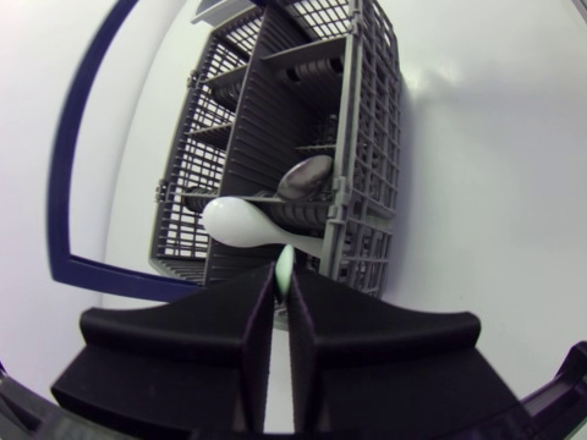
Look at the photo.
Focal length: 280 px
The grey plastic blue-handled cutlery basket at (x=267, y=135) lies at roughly 0.18 metres from the camera.
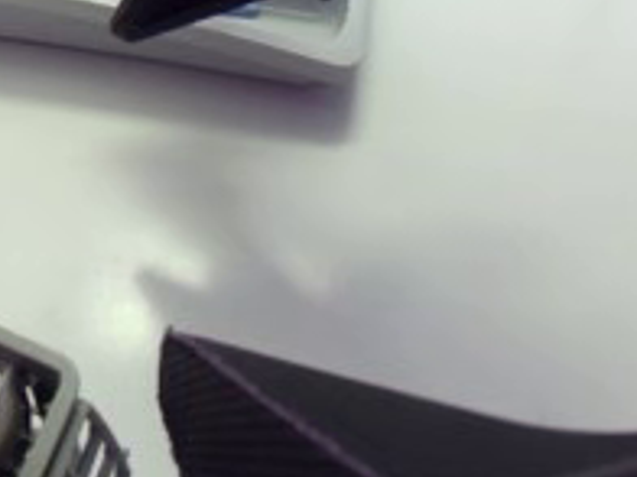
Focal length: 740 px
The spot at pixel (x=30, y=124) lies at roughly 0.32 metres from the camera.
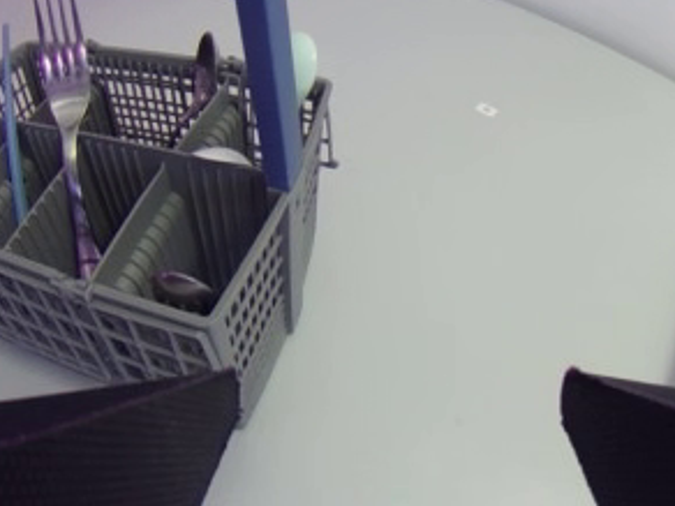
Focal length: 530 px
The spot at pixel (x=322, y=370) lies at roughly 0.29 metres from the camera.
